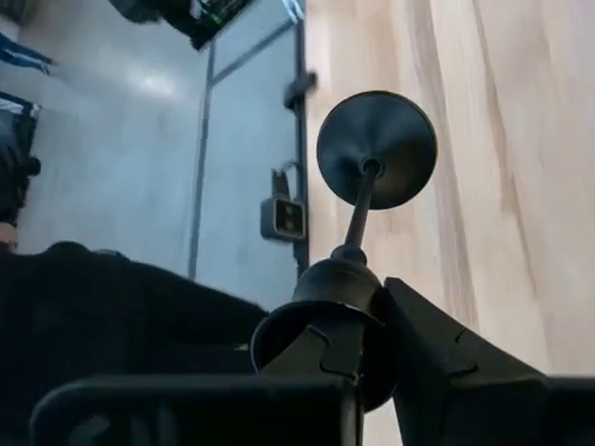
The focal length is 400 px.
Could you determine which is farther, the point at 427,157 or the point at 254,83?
the point at 254,83

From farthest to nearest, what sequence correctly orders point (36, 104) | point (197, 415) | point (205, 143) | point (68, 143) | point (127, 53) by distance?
point (36, 104) → point (68, 143) → point (127, 53) → point (205, 143) → point (197, 415)

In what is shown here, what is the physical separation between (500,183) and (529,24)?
14.5 cm

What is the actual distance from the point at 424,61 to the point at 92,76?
4.810 meters

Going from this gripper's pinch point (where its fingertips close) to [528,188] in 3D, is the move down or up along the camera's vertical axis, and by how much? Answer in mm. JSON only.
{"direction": "up", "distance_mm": 47}

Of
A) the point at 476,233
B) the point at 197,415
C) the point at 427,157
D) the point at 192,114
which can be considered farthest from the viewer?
the point at 192,114

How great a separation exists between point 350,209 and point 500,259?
17.2 centimetres

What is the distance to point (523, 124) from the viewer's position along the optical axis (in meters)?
0.318

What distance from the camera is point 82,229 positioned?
11.822ft

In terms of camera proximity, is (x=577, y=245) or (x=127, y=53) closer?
(x=577, y=245)

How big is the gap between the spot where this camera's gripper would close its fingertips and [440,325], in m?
0.035

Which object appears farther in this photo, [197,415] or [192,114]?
[192,114]

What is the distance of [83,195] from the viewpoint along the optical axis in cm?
377.2

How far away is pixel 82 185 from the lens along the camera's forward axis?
3.861m

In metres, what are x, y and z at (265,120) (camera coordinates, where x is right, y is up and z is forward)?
(-0.154, 0.518, 2.062)

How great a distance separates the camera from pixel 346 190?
22.4 cm

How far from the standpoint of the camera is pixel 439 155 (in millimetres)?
371

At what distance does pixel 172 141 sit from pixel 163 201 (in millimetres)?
420

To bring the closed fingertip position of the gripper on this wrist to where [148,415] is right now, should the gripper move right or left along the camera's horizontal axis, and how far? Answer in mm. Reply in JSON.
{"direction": "left", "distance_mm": 33}

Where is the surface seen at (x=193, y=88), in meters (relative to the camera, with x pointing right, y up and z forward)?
(-0.695, 0.915, 2.802)

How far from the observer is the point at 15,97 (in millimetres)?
5053

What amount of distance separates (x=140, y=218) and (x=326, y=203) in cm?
263.4

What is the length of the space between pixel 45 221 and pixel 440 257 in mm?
4936

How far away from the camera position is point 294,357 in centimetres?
6.4

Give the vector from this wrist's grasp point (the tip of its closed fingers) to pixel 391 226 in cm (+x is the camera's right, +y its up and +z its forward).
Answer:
(7.4, 1.6, 28.7)

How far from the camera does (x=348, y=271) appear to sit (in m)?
0.102

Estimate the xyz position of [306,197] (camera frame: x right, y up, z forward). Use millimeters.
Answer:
(13, 31, 494)
